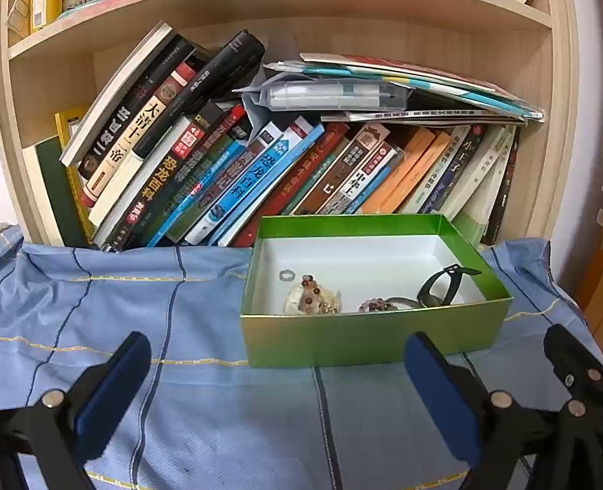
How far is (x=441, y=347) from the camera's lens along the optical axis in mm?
293

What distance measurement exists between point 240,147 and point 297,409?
29.9cm

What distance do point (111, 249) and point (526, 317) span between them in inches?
23.57

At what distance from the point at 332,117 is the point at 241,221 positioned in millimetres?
188

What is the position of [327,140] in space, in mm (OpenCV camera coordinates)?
(34, -135, 386)

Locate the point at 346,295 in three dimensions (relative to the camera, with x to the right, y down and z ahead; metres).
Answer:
(0.059, 0.066, 0.401)

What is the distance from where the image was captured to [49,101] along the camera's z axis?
13.74 inches

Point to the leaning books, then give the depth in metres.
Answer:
(226, 175), 0.416 metres

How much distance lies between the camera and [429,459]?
20.3cm

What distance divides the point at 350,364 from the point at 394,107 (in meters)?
0.285

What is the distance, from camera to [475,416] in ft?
0.200

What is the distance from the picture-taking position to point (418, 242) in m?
0.461

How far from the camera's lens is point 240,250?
1.490ft

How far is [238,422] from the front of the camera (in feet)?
0.790

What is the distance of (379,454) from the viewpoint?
8.38 inches

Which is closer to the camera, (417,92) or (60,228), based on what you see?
(417,92)

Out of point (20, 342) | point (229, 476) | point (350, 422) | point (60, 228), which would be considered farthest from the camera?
point (60, 228)

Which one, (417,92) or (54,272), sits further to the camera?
(54,272)

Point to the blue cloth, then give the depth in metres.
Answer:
(194,419), 0.239 metres
